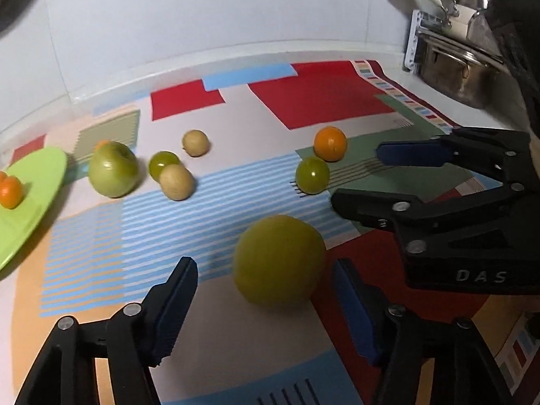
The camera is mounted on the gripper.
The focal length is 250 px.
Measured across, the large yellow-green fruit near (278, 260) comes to 4.4 centimetres.
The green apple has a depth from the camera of 17.8 centimetres.
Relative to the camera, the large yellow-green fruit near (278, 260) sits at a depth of 10.9 centimetres.
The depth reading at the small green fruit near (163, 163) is 19.8 centimetres.
